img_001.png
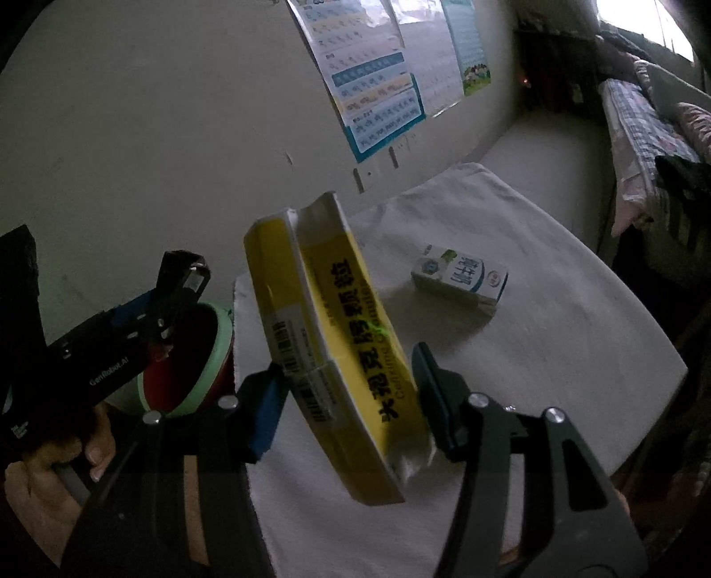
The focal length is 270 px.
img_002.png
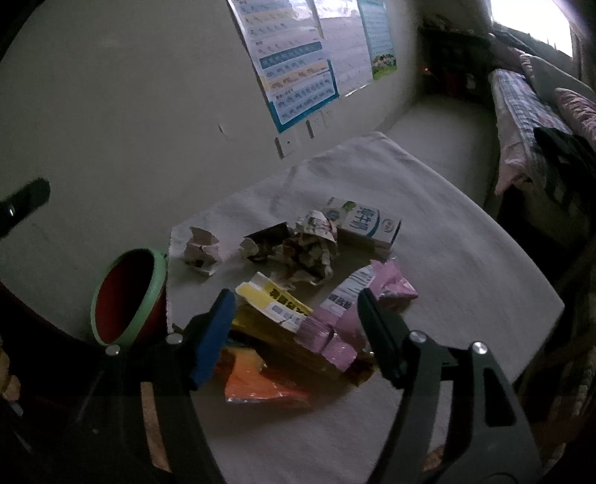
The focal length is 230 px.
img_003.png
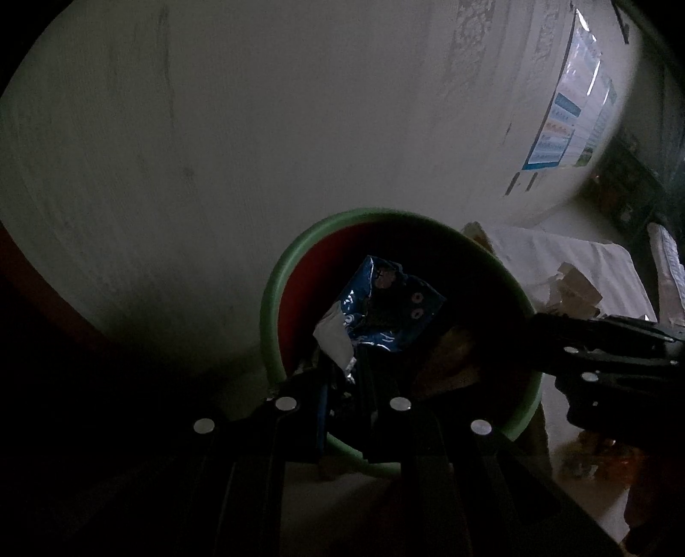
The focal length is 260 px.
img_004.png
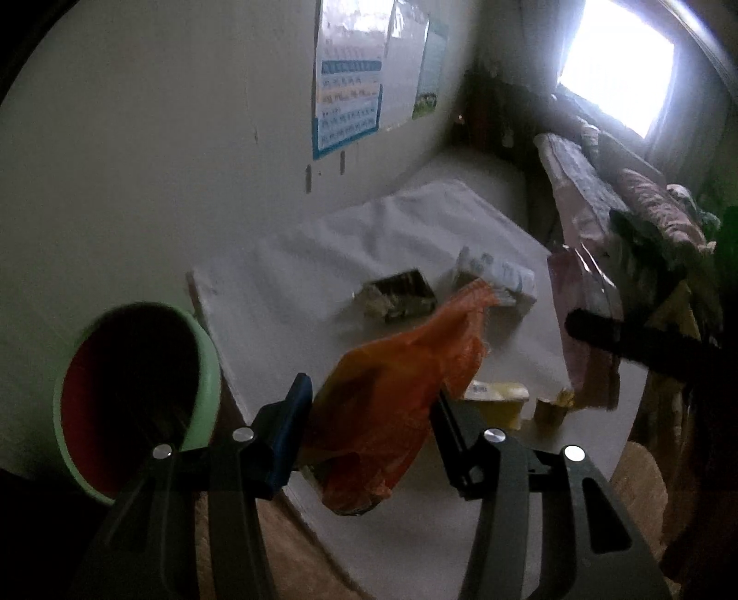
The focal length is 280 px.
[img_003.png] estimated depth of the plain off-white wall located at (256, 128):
223 millimeters.
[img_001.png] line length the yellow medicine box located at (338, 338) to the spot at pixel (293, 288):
24 millimeters.
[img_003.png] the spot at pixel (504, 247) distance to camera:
288 millimeters.
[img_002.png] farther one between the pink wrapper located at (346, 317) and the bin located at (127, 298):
The bin.
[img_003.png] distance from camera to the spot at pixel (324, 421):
74 millimeters.
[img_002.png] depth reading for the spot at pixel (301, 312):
230 millimeters.
